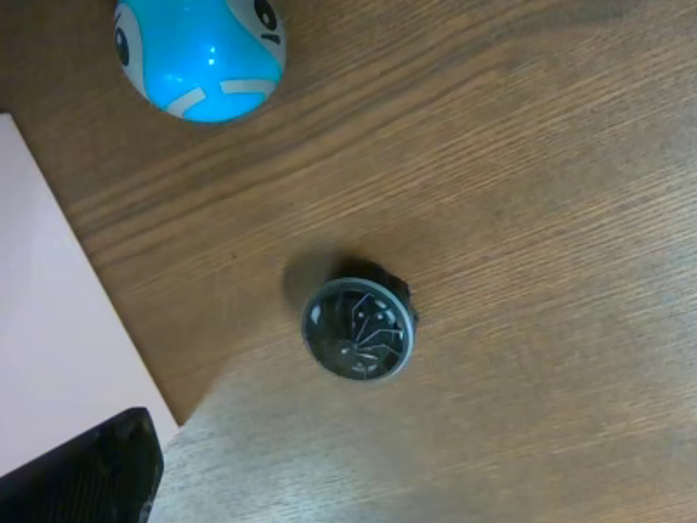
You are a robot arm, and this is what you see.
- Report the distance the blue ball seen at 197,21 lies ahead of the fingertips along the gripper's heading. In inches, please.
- 5.1in.
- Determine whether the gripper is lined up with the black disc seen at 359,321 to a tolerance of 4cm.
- No.
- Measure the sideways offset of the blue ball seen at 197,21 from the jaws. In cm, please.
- Left 8.0cm.
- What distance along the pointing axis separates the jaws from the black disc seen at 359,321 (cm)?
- 14.1cm.
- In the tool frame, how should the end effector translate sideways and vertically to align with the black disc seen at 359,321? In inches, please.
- Left 1.3in / down 2.8in.
